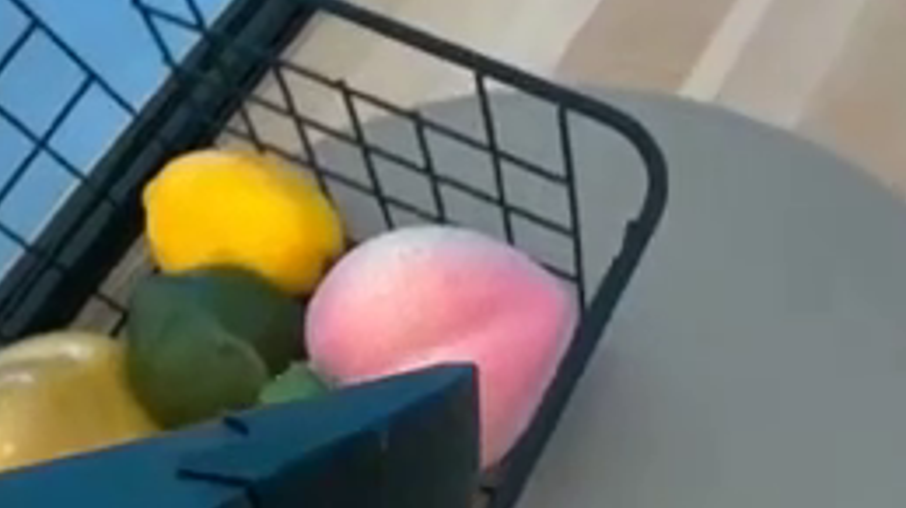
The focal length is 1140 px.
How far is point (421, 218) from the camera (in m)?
0.417
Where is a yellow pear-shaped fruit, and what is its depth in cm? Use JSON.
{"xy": [47, 408], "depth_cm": 31.7}
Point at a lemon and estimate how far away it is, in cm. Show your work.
Position in the image: (243, 215)
Endpoints: (143, 201), (339, 234)
Size in the image = √((339 − 143)² + (234 − 201)²) = 199 px
Actual size ≈ 7.0 cm
Depth = focal length × actual size / size in the image = 1140 × 7.0 / 199 = 40.1 cm
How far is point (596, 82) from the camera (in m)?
0.436
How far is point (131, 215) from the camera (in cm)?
41.9
